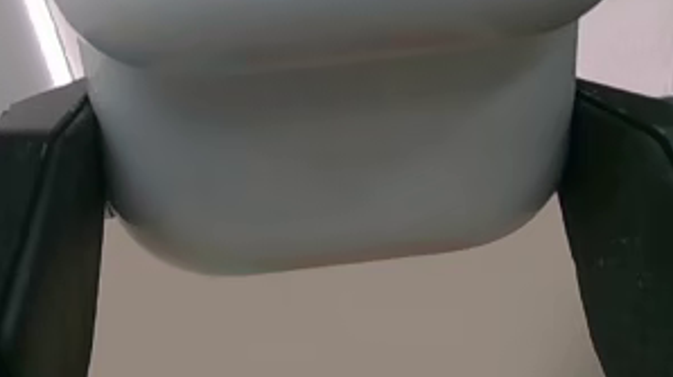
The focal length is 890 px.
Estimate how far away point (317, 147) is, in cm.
8.7
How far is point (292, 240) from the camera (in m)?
0.09
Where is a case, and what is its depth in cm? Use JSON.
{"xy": [346, 32], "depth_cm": 7.4}
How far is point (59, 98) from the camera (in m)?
0.09
